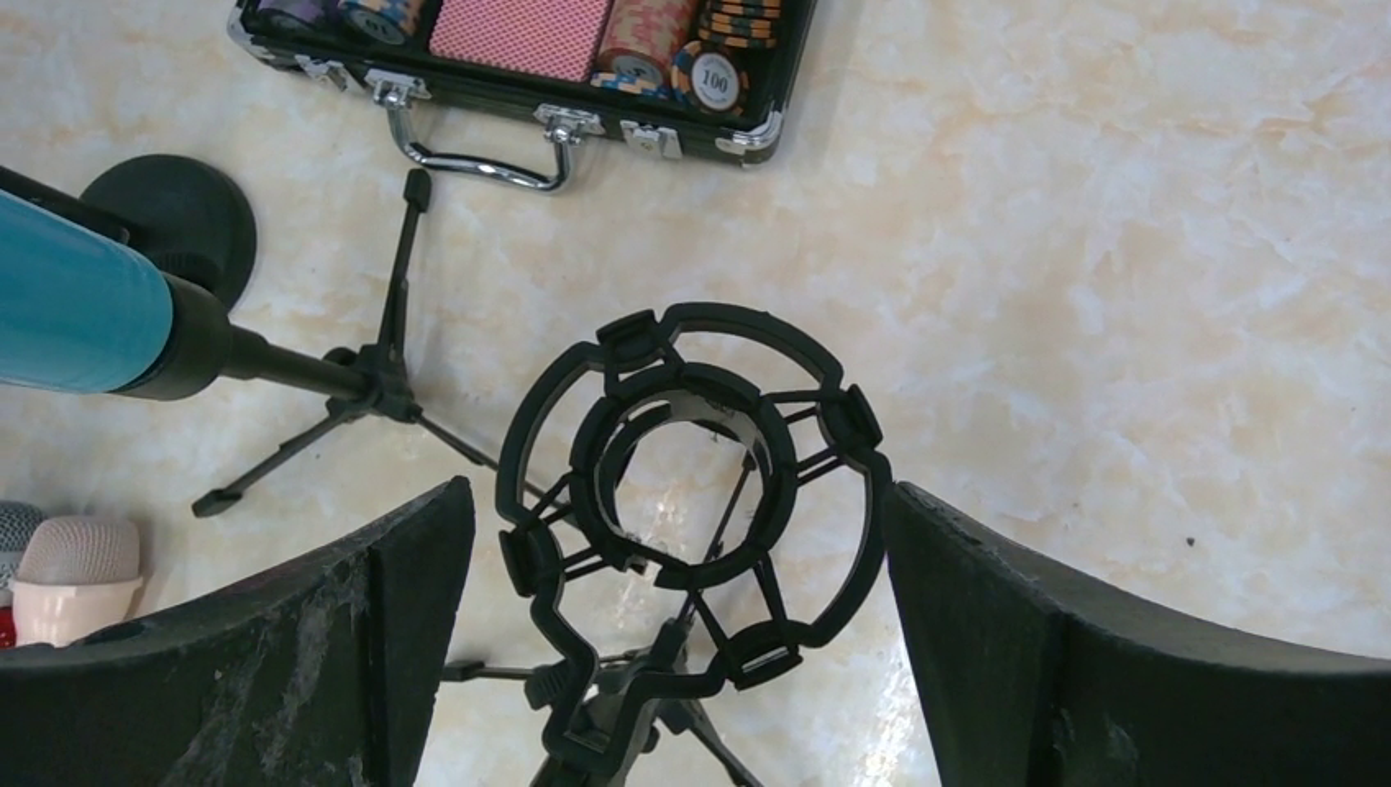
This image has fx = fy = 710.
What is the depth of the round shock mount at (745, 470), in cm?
17.7
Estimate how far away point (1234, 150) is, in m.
0.34
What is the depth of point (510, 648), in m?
0.35
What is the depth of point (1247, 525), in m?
0.32
